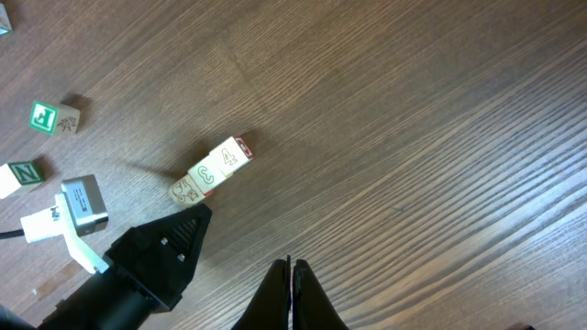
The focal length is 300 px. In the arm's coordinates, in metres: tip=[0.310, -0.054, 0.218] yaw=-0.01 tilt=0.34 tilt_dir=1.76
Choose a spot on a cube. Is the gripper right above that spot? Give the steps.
Cube: at (21, 178)
Spot straight below the gripper: (306, 176)
Offset right in the picture ≈ -0.316 m
Offset up in the picture ≈ -0.006 m
Picture right, in the arm's axes = (cos(yaw), sin(yaw)) = (cos(-0.01), sin(-0.01)) = (1.000, -0.010)
Picture up, in the arm's axes = (-sin(yaw), cos(yaw)) = (0.010, 1.000)
Move = offset right · picture right + offset up · picture up = -0.316 · (1.000, -0.010) + (-0.006) · (0.010, 1.000) = (-0.316, -0.003) m
Target = tip + move = (0.310, -0.054) + (-0.316, -0.003) = (-0.006, -0.057) m
Distance to move = √((-0.316)² + (-0.003)²) = 0.316 m
Lined up (within 0.02 m)? 0.316 ≥ 0.02, so no
